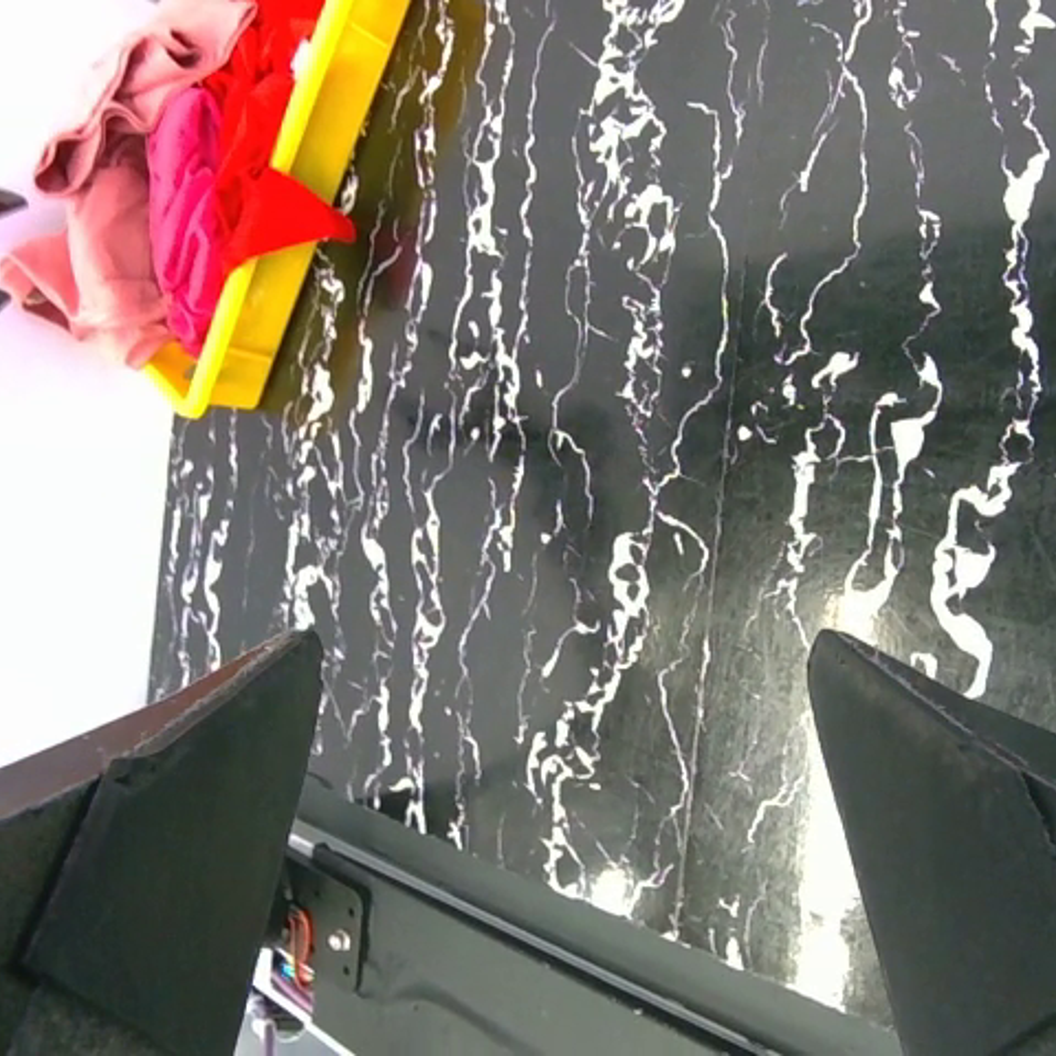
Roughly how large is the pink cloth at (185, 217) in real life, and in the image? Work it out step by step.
Real span: about 18.6 cm
Edges: (183, 91), (188, 350)
Apparent span = sqrt((188 - 183)^2 + (350 - 91)^2) = 259 px
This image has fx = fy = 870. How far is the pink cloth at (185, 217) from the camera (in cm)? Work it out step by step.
Depth = focal length * real span / apparent span = 870 * 18.6 / 259 = 62.5 cm
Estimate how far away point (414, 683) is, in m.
0.566
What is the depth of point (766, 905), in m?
0.401
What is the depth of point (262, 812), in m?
0.122
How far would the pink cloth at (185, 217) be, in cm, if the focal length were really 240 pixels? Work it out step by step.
Depth = focal length * real span / apparent span = 240 * 18.6 / 259 = 17.2 cm
